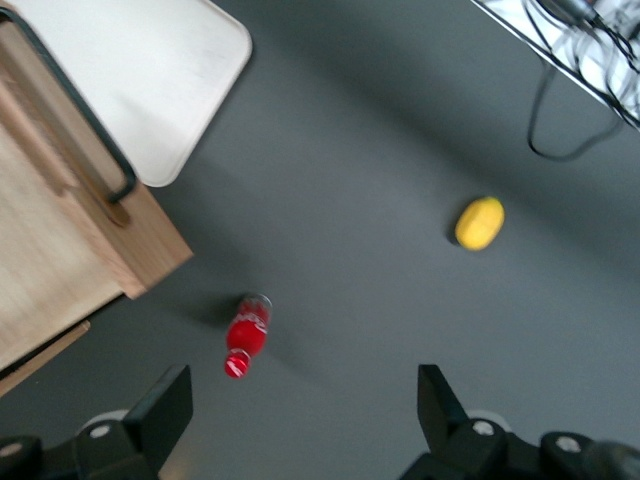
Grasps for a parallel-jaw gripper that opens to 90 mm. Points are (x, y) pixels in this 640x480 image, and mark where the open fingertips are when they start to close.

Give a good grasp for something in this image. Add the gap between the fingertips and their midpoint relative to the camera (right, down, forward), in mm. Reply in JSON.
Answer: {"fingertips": [[220, 351], [258, 360]], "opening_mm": 49, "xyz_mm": [-106, 144, 478]}

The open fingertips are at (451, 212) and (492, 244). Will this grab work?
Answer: Yes

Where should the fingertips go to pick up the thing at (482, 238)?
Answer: [[454, 210], [502, 227]]

